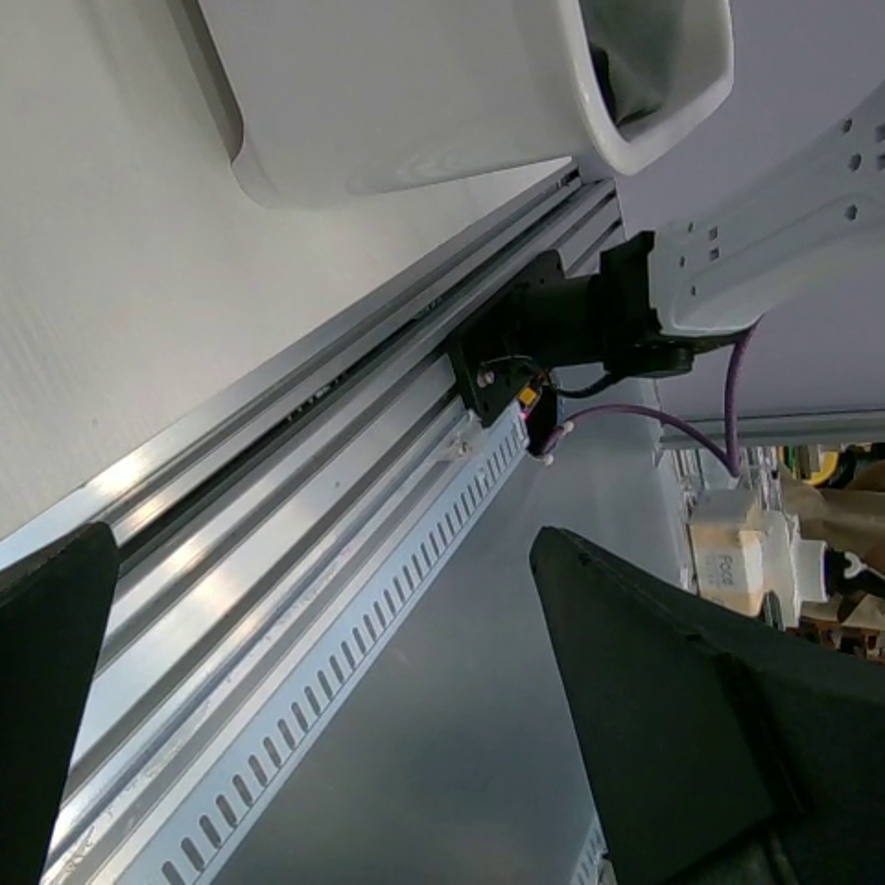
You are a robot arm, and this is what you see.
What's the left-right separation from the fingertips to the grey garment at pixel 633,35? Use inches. right 5.1 in
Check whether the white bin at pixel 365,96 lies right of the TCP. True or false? true
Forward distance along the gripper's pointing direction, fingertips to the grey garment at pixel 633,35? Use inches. around 10.2 in
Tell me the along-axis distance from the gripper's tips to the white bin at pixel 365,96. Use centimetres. around 19.4 cm
